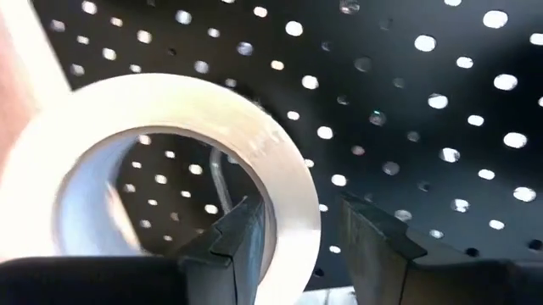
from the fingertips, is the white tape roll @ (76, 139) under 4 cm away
no
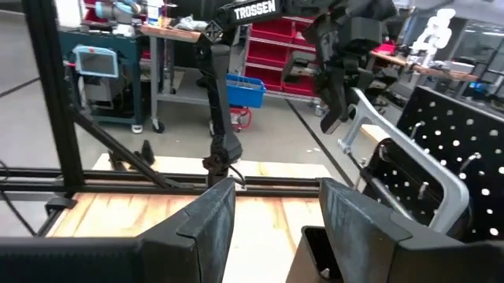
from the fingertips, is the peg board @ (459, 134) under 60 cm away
yes
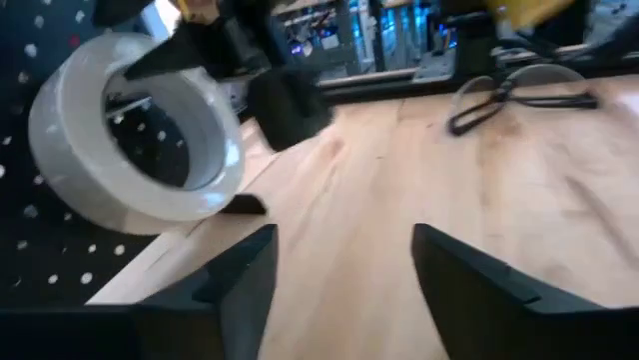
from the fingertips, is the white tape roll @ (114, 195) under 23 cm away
yes
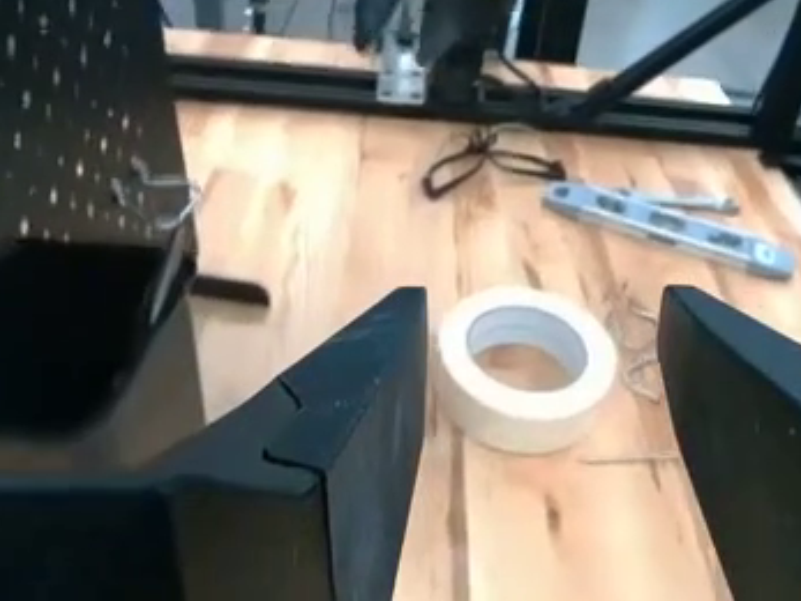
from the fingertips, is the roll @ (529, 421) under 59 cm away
yes
